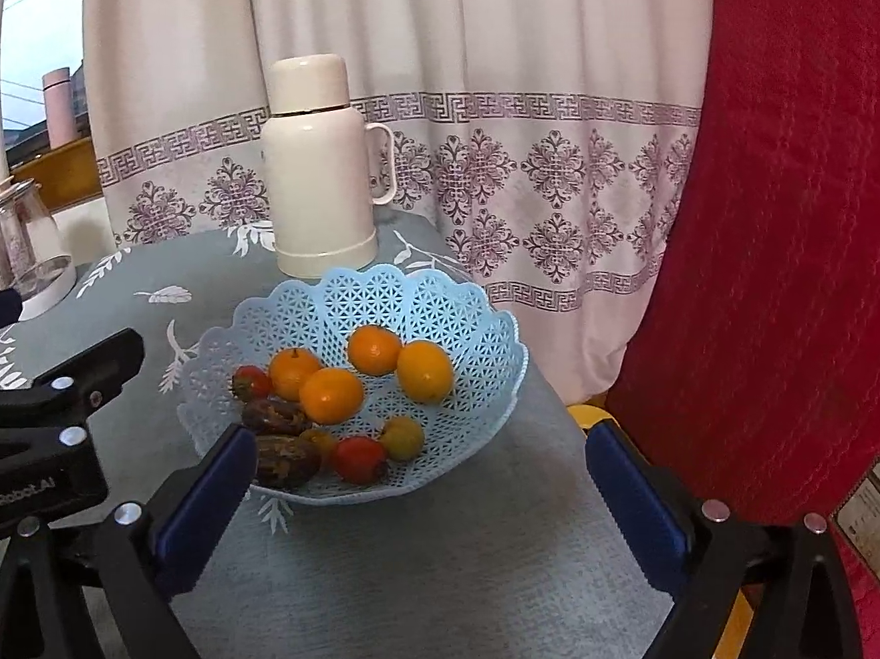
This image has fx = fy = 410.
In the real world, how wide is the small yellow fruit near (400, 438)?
0.025 metres
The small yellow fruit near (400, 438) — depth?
0.222 metres
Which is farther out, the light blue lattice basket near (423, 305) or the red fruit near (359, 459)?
The light blue lattice basket
